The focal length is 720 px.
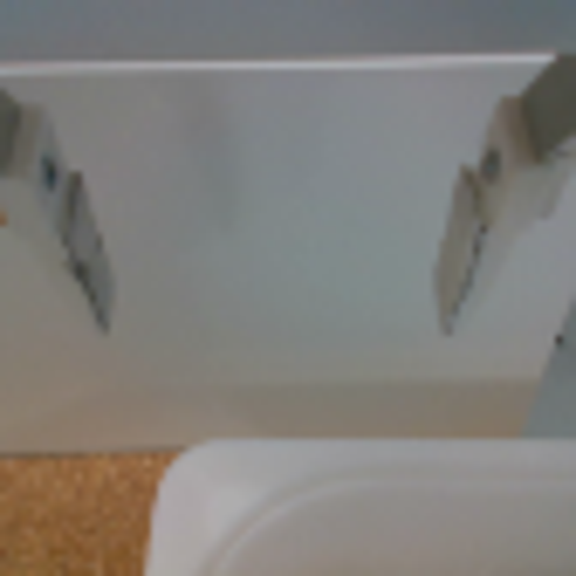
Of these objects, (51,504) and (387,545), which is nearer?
(387,545)

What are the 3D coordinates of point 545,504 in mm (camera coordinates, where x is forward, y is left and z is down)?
(196, -67, 58)

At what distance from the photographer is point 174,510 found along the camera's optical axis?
7.73 inches

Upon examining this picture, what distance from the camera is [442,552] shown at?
20.7 cm

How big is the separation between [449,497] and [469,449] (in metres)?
0.015

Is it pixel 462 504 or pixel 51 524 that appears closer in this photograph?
pixel 462 504

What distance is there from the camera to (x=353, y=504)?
0.656 feet

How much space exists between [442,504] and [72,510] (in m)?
0.145

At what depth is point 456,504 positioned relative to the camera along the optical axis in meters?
0.197

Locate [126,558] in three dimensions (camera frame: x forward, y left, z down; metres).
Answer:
(0.258, 0.060, 0.096)

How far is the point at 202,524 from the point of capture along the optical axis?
0.643 ft

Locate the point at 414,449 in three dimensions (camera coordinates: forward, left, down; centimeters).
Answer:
(19.4, -3.2, 4.3)

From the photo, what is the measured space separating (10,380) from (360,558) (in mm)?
141

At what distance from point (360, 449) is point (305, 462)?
0.016m

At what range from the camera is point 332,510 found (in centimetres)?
20.1

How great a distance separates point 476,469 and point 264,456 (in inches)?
2.29

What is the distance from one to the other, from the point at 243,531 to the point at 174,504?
0.067 ft

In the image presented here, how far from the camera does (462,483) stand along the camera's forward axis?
194 millimetres

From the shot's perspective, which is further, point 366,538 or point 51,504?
point 51,504

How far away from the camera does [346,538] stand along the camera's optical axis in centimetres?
20.4

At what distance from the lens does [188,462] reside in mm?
204
